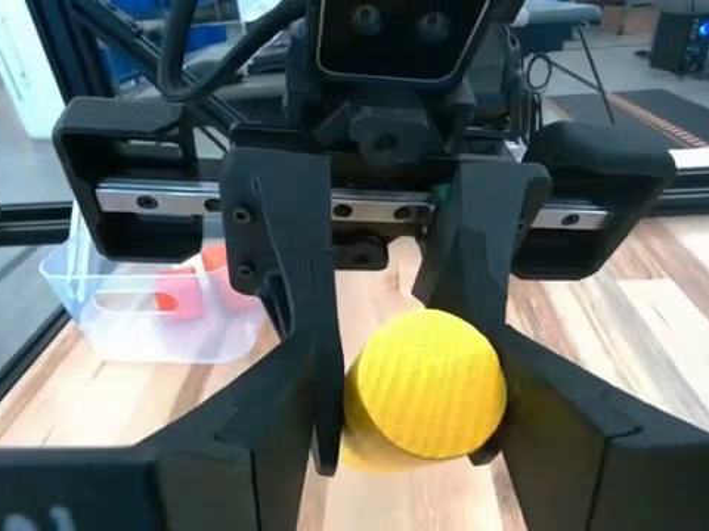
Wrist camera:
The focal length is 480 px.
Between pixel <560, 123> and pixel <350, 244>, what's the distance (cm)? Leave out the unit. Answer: 8.3
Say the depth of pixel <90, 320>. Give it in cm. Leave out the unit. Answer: 35.4
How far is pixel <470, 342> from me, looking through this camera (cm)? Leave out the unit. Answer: 9.2
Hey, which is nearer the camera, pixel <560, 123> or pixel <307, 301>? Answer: pixel <307, 301>
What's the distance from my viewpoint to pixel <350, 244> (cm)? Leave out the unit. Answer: 17.8
